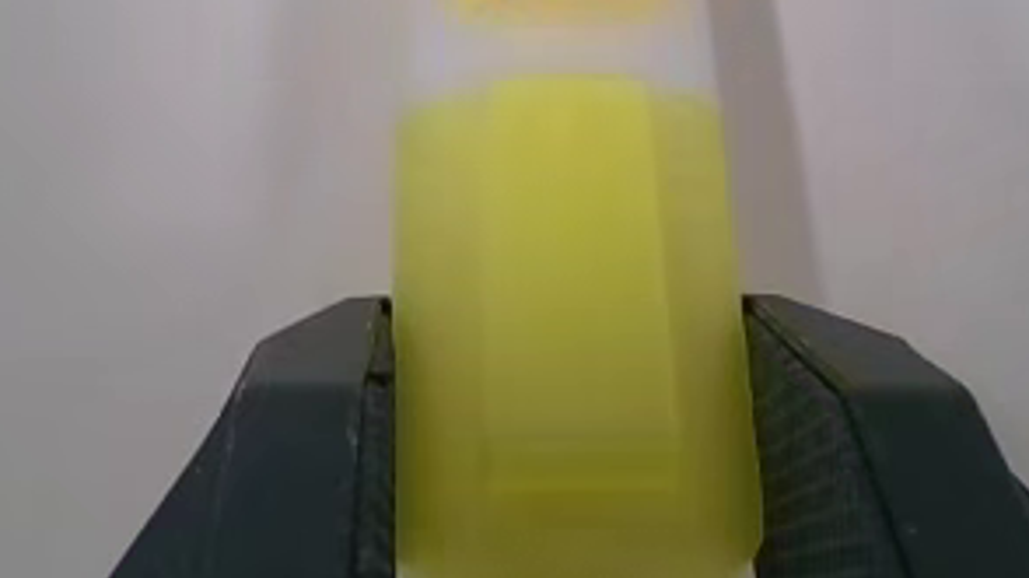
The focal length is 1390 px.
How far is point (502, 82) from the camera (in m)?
0.10
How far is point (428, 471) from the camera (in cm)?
8.6
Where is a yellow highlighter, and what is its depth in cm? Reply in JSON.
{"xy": [547, 5], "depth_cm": 10.2}
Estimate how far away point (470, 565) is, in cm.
8.6
